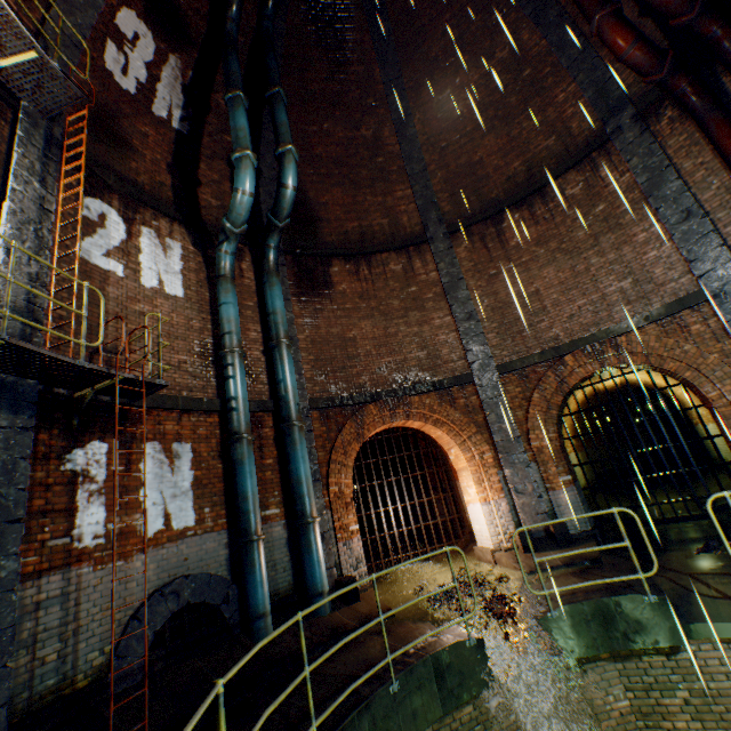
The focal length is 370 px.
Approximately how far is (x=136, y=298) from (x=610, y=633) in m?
10.3

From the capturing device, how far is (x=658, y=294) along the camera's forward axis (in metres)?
8.77

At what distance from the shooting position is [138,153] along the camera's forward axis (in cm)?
889

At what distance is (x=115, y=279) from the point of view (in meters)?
7.32

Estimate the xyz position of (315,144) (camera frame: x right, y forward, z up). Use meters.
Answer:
(-1.68, 12.36, 7.47)

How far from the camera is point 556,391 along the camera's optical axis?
32.2ft

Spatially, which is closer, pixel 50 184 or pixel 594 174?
pixel 50 184

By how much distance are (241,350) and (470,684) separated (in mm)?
7297

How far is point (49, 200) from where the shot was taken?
6.32m

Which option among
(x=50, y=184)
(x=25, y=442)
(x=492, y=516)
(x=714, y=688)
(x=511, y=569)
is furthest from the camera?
(x=492, y=516)

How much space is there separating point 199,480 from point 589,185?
12.3m

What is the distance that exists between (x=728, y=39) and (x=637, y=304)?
5190 mm

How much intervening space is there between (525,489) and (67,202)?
38.6 feet

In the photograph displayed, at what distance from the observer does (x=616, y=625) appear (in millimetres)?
5598

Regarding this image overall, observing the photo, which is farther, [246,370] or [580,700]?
[246,370]

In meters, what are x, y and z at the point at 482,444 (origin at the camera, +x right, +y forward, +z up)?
(3.16, 9.86, -2.14)

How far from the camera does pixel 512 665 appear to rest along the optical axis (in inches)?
223

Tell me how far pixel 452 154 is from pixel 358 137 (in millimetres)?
3310

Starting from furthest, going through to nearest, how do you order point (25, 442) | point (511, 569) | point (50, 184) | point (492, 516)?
point (492, 516)
point (511, 569)
point (50, 184)
point (25, 442)

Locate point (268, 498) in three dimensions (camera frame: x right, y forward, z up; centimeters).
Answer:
(-215, 813, -296)

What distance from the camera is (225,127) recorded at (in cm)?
1088

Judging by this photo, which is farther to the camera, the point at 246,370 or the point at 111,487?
the point at 246,370

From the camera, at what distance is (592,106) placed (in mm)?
9906
